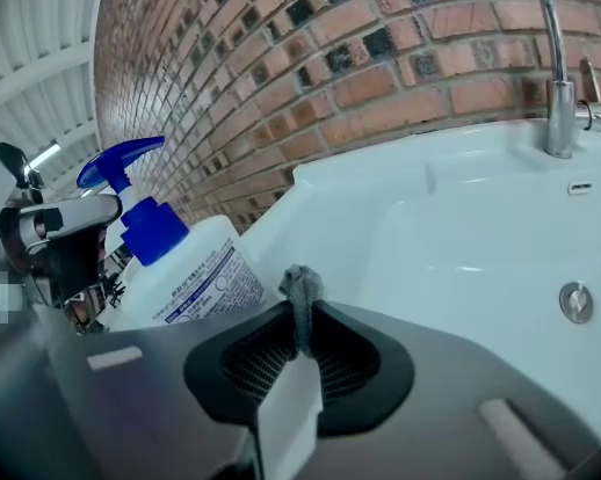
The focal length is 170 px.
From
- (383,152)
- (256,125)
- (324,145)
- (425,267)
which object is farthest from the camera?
(256,125)

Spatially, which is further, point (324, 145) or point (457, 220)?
point (324, 145)

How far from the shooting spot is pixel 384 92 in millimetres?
211

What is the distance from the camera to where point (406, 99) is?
202 mm

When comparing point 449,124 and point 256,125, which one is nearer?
point 449,124

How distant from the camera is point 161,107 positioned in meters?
0.474

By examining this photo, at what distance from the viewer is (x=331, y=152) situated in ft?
1.118

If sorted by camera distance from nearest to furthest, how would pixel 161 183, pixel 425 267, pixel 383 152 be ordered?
pixel 425 267 → pixel 383 152 → pixel 161 183

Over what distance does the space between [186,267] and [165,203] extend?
3.4 cm

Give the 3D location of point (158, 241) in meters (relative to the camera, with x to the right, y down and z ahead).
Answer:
(-0.066, 0.003, 0.069)

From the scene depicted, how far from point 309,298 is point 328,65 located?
35.8 cm

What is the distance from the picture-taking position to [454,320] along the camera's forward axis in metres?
0.181

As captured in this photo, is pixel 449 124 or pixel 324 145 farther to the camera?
pixel 324 145

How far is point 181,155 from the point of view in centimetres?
62.7

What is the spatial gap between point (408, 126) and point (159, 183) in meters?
1.428

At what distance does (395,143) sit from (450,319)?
29.3 centimetres

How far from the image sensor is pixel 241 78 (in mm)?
293

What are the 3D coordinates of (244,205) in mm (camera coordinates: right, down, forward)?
(-216, -128, 642)

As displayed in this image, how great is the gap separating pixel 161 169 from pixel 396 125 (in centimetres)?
118.6

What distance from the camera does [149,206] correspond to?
2.64 inches

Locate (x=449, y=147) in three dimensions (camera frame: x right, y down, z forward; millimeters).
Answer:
(237, -138, 200)

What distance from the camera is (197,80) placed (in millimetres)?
335

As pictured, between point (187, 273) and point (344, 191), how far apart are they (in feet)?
0.953
